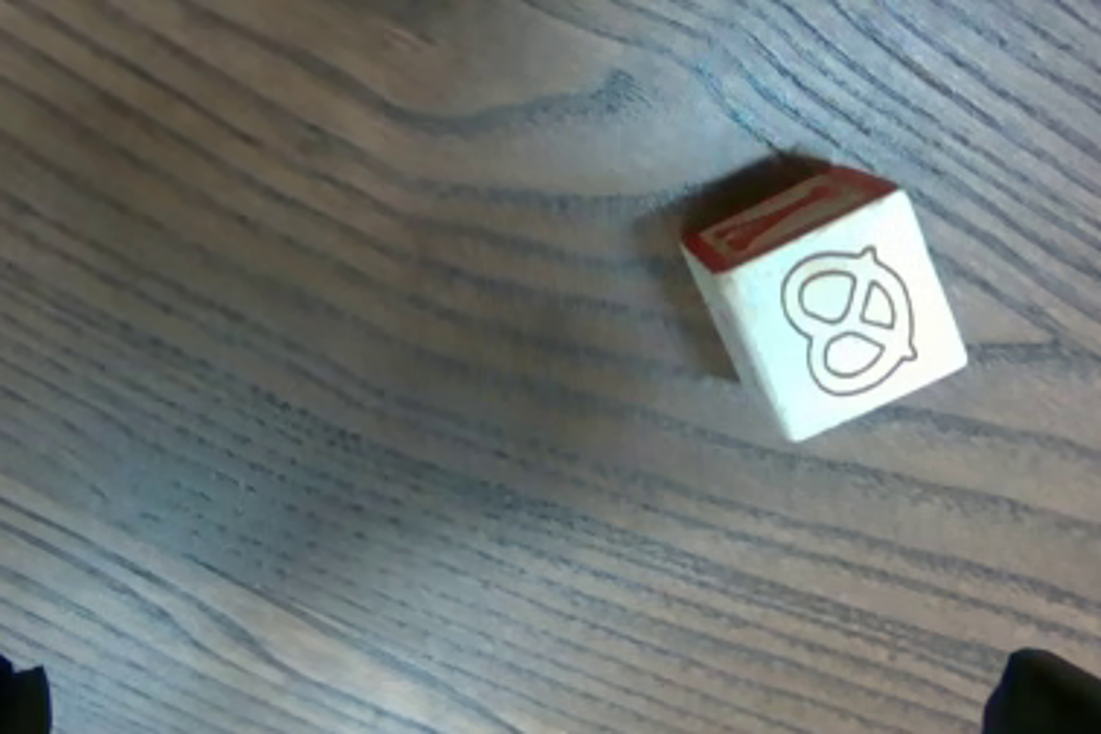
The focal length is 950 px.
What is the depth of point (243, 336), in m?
0.173
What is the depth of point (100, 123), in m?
0.162
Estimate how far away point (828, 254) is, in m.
0.137
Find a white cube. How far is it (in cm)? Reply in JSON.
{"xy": [817, 275], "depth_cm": 13.8}
